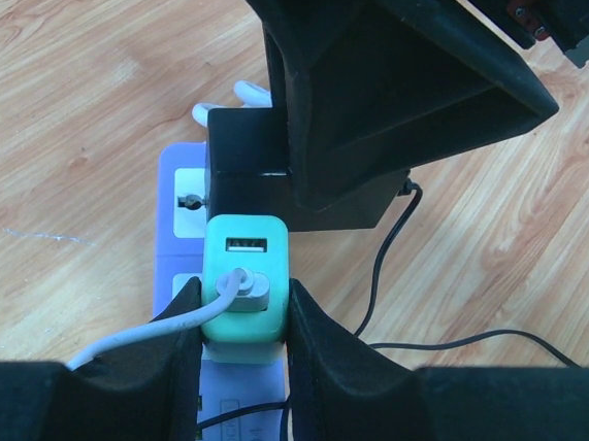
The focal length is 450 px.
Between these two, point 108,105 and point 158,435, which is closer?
point 158,435

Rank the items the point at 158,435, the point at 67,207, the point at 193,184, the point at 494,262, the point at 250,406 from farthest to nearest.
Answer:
1. the point at 494,262
2. the point at 67,207
3. the point at 193,184
4. the point at 250,406
5. the point at 158,435

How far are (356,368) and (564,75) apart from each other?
1.009ft

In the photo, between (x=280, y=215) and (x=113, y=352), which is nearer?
(x=113, y=352)

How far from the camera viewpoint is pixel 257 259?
13.1 centimetres

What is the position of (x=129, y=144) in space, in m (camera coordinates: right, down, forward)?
(-0.088, -0.040, 0.230)

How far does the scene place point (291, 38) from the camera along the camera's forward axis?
7.9cm

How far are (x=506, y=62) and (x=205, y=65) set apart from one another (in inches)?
7.94

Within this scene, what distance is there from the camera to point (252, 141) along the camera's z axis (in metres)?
0.15

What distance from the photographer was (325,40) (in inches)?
3.25

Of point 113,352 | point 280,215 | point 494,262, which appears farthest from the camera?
point 494,262

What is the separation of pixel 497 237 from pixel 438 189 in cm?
3.9

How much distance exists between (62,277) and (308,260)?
11.6cm

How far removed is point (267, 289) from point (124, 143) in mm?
151

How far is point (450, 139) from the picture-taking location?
5.00 inches

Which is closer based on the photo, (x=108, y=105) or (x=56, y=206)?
(x=56, y=206)

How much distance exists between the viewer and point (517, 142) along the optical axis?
0.28 m

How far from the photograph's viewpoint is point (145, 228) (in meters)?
0.21

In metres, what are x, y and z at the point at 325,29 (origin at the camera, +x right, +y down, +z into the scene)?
(0.005, -0.034, 0.081)

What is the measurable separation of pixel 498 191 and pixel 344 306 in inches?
4.52

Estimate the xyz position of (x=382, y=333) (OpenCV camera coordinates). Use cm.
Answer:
(4.0, 5.2, 20.8)

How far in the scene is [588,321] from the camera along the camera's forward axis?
0.23m

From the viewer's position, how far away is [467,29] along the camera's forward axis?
0.285 feet
